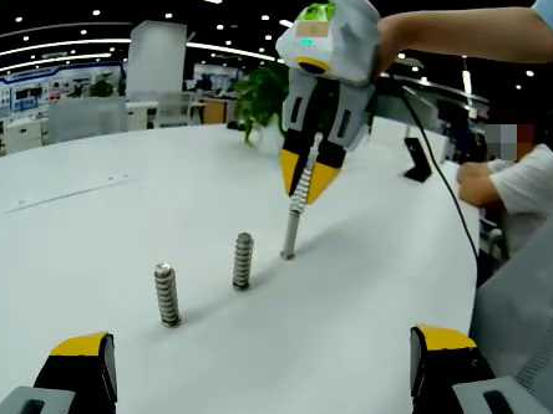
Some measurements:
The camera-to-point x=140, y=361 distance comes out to 15.2 centimetres.
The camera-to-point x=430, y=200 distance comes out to 59.5 centimetres.
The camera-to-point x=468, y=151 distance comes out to 381.7 centimetres.
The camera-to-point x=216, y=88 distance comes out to 566.2 centimetres.
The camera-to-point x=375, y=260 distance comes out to 32.4 centimetres.
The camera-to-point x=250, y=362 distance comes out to 17.2 centimetres.
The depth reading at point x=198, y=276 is 25.4 centimetres.
